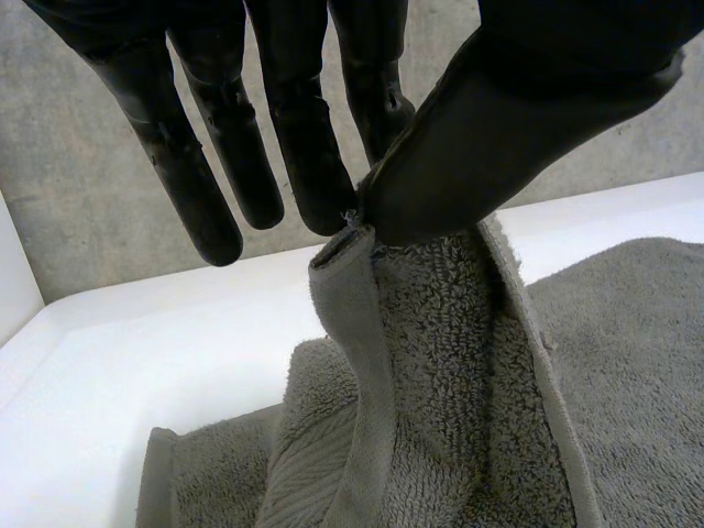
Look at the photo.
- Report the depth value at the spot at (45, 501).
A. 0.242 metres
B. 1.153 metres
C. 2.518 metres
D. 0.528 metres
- A.
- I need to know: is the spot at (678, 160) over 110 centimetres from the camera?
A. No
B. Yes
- A.
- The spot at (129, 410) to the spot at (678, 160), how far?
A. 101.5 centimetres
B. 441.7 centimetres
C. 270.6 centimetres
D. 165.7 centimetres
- A.
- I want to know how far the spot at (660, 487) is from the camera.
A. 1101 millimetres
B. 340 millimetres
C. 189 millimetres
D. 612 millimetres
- C.
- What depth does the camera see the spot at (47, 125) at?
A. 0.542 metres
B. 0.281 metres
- A.
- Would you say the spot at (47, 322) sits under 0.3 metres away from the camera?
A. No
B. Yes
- A.
